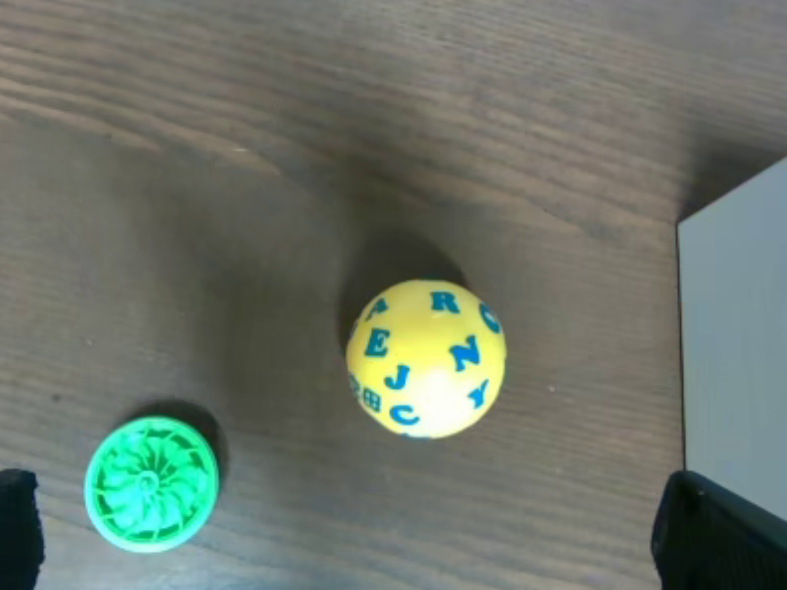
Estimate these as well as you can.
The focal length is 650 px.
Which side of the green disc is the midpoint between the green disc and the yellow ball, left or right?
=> right
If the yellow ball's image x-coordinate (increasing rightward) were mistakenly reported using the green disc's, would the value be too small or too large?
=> too small
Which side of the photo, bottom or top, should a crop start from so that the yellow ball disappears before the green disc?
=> top
